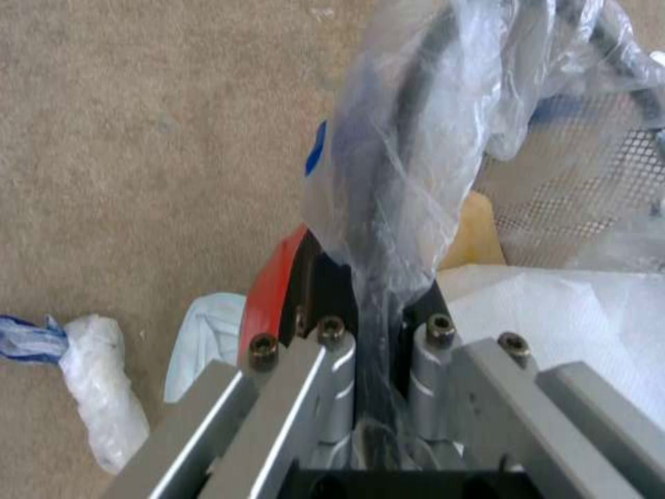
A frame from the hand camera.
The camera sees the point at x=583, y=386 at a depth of 2.8 inches.
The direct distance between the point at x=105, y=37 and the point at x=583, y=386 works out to 21.8 inches.
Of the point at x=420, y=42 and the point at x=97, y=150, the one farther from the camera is the point at x=97, y=150.
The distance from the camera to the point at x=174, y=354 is 14.6 inches.
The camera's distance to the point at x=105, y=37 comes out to 17.2 inches.
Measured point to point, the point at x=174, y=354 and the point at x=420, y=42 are 14.2 inches apart.
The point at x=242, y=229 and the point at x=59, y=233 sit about 8.2 inches from each other.
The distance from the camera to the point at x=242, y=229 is 18.2 inches.
